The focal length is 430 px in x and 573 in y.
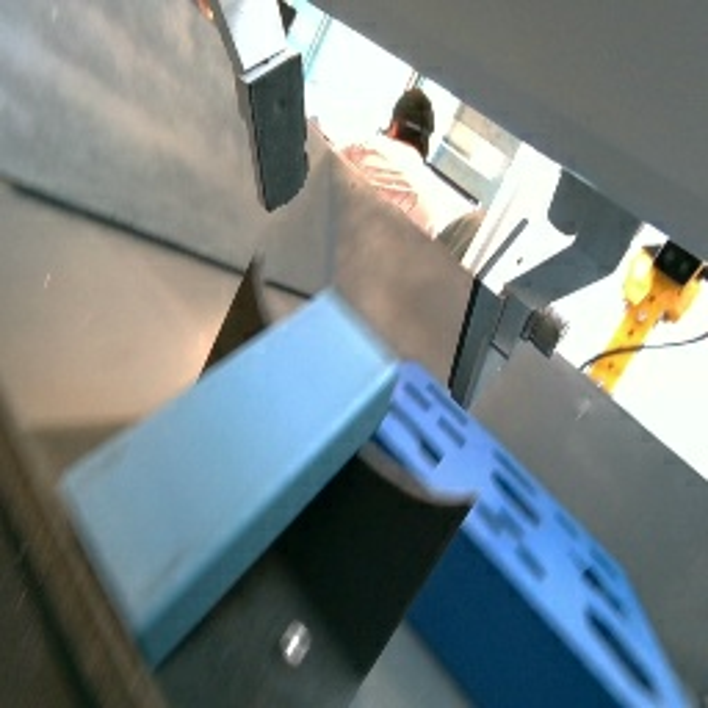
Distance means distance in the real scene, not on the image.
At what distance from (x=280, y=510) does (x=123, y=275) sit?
0.707 ft

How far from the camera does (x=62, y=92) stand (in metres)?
0.300

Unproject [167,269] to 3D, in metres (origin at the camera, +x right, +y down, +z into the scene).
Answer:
(-0.141, -0.050, 0.340)

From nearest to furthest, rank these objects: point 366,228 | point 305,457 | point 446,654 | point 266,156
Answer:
point 305,457 < point 266,156 < point 446,654 < point 366,228

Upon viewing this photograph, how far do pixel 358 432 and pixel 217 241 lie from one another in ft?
1.064

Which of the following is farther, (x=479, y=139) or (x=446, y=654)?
(x=479, y=139)

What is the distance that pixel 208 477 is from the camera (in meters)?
0.119

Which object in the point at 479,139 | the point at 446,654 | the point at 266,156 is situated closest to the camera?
the point at 266,156

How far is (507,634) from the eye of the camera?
197mm

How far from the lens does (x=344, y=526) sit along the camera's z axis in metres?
0.166

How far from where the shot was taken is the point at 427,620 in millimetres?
211

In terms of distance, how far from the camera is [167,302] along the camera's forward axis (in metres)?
0.299

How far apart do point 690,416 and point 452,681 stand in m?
1.329

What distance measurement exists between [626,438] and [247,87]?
1.737 feet

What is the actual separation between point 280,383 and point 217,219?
0.328 meters

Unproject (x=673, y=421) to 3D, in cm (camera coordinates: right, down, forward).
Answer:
(91.0, 14.1, 118.7)

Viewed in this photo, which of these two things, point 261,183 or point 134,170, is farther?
point 134,170

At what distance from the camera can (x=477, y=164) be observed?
122.27 inches

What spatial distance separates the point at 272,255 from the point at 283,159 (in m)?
0.362

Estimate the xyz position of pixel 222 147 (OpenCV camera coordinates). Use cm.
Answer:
(-12.9, -16.2, 45.0)

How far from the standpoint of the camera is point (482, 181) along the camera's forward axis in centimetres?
307.6

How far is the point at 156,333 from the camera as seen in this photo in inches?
10.20
